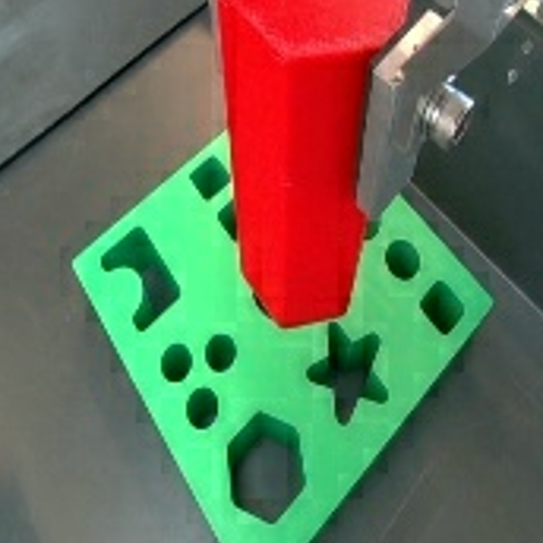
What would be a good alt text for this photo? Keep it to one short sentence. A gripper holds a red prism over a green board with cut-out shapes.
What's the range from the camera to point (x=437, y=462)? Tell me briefly. The depth is 372 mm.
i need the depth for the green board seen at (x=279, y=358)
Tell me briefly. It's about 350 mm away.
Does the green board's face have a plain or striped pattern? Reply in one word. Plain
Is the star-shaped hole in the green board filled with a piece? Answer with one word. No
I'd like to know the distance between point (x=17, y=367) and the green board seen at (x=279, y=358). Tell me briefly. Straight line: 217 mm.
